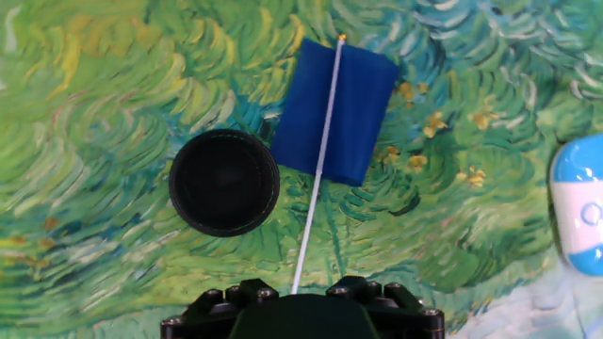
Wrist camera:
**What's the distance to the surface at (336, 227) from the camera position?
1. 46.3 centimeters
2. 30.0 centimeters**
1.

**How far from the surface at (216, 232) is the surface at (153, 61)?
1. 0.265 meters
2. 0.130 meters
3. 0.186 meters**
3.

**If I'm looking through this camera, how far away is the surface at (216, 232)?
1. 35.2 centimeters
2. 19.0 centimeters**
1.

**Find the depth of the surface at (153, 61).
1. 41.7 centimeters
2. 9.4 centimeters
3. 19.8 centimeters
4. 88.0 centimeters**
1.

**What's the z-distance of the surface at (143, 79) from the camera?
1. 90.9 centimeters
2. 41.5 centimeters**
2.

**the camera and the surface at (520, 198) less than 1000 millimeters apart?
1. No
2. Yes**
2.

